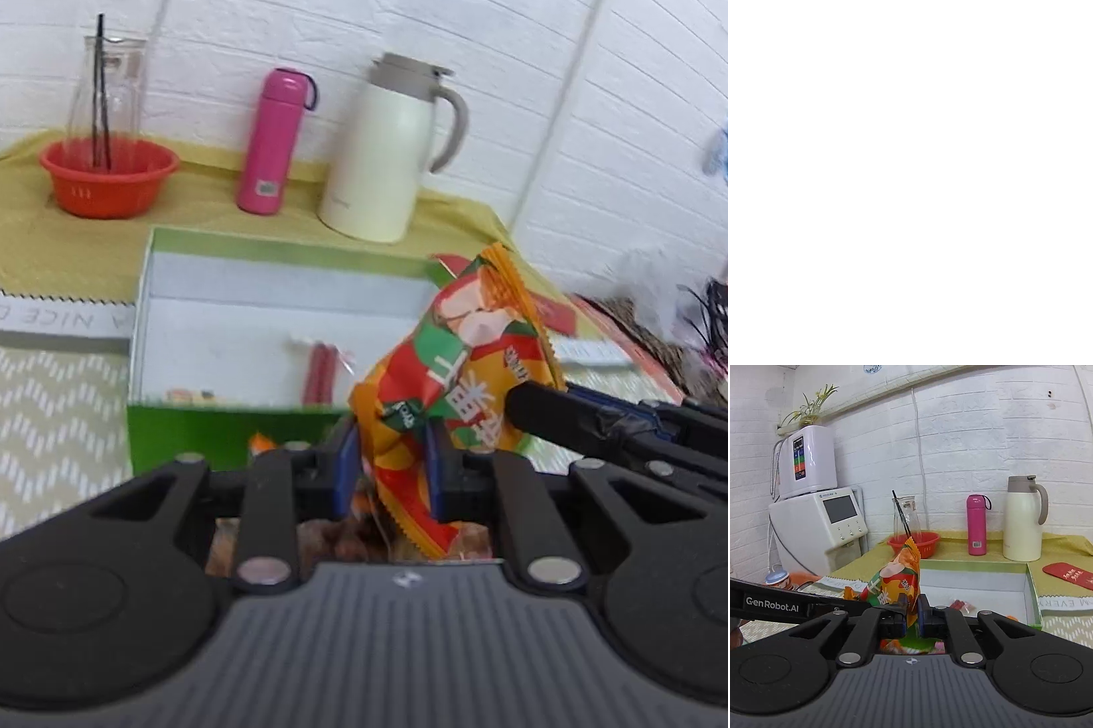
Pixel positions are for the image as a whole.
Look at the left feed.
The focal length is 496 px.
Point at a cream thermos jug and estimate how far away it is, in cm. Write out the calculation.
Pixel: (390, 158)
Endpoints: (341, 124), (435, 172)
Size in the image = √((435 − 341)² + (172 − 124)²) = 106 px
Actual size ≈ 14.6 cm
Depth = focal length × actual size / size in the image = 496 × 14.6 / 106 = 68.3 cm
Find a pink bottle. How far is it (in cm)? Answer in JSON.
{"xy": [272, 141], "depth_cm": 60.6}
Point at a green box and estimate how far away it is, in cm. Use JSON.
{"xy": [178, 436], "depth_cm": 22.9}
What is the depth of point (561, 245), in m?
0.991
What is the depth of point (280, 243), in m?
0.417
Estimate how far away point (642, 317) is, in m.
0.997
